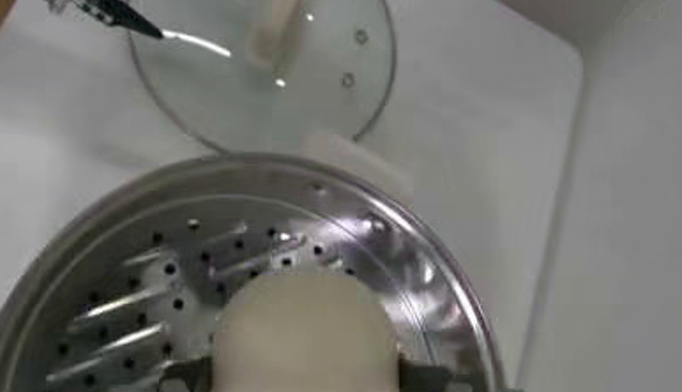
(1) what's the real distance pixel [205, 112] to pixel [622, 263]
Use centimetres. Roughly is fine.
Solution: about 42 cm
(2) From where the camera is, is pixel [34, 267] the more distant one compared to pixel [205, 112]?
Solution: no
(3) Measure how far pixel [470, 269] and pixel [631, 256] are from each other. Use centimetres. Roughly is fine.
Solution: about 15 cm
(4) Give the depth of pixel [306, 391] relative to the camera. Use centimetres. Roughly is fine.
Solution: about 20 cm
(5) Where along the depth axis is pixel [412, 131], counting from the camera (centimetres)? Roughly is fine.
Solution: about 63 cm
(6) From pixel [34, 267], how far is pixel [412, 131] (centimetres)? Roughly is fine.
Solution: about 44 cm
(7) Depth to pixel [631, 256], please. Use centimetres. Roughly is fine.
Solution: about 56 cm
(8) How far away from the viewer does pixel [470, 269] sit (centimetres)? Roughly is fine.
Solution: about 62 cm
